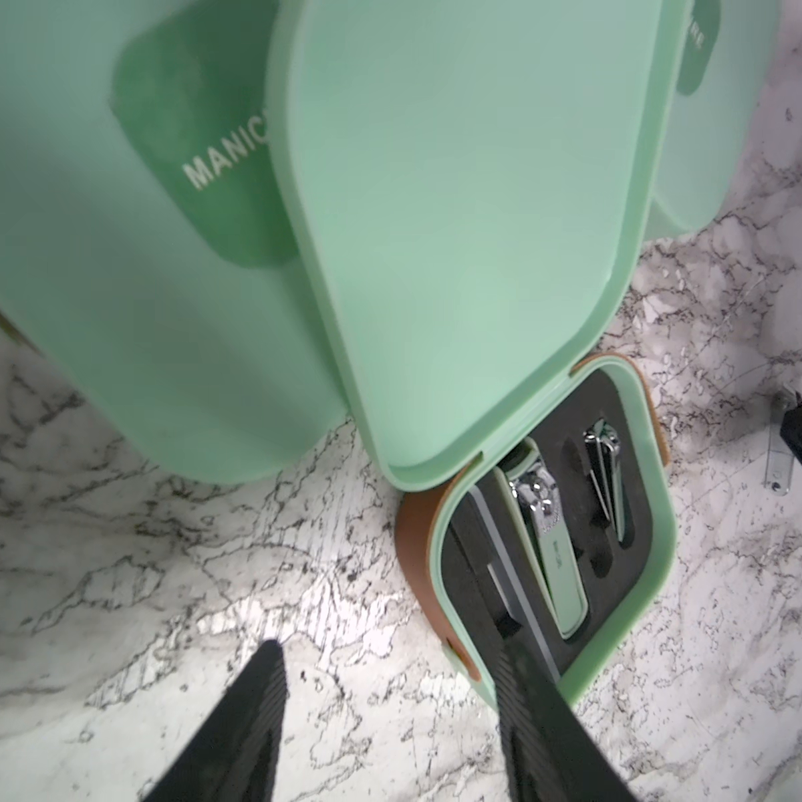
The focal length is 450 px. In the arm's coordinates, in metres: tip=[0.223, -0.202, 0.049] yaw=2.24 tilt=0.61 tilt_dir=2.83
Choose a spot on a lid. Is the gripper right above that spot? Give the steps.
Lid: pixel (469, 123)
Going straight down, the gripper lands at: (311, 578)
Error right in the image ≈ 0.013 m
Error up in the image ≈ 0.098 m
Image right, in the arm's axes = (cos(yaw), sin(yaw)) = (cos(2.24), sin(2.24)) = (-0.620, 0.784)
Image up, in the arm's axes = (-sin(yaw), cos(yaw)) = (-0.784, -0.620)
Move = error right * image right + error up * image up = 0.013 * (-0.620, 0.784) + 0.098 * (-0.784, -0.620) = (-0.085, -0.051) m
New position = tip + move = (0.223, -0.202) + (-0.085, -0.051) = (0.138, -0.253) m
Distance to move = sqrt((-0.085)^2 + (-0.051)^2) = 0.099 m
Lined up (within 0.02 m)? 0.099 >= 0.02, so no
